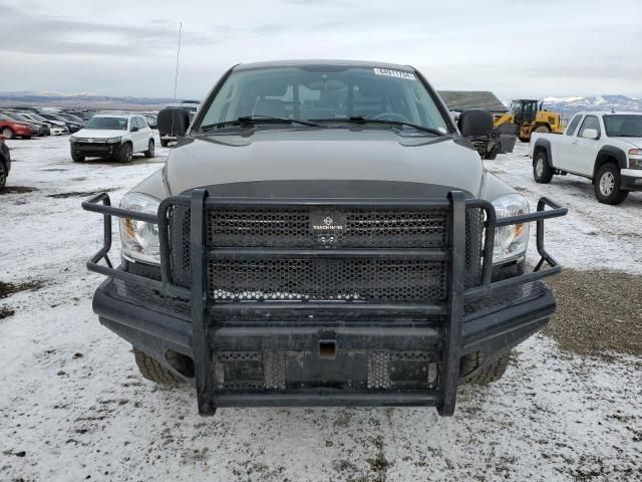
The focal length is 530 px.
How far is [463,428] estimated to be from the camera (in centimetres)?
289

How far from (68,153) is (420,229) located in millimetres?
23978

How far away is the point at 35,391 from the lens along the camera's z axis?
10.5ft

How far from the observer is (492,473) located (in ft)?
8.30

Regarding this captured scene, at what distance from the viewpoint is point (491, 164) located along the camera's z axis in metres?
19.4

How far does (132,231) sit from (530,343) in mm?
2963

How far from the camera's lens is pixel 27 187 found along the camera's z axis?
1217cm

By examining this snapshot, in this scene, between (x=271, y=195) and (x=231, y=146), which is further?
(x=231, y=146)

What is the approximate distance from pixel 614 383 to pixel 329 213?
8.05 feet

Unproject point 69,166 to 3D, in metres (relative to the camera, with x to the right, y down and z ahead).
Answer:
(-8.16, -2.43, 17.27)

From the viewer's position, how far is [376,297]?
7.17 feet

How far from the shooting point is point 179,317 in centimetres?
225

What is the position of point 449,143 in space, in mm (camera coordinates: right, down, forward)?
(762, -578, 3141)

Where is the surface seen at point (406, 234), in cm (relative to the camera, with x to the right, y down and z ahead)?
(35, -3, 216)

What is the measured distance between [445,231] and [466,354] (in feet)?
1.81

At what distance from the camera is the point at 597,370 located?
358cm

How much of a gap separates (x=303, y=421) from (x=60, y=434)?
1.28 metres

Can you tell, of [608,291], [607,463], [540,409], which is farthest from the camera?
[608,291]

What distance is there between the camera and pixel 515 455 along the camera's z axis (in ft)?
8.76

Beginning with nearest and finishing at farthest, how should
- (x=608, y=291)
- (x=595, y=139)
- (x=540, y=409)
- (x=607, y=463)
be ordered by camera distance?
(x=607, y=463)
(x=540, y=409)
(x=608, y=291)
(x=595, y=139)

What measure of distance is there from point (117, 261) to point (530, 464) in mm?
4599

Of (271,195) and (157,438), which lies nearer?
(271,195)

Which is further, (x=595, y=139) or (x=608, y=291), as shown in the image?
(x=595, y=139)
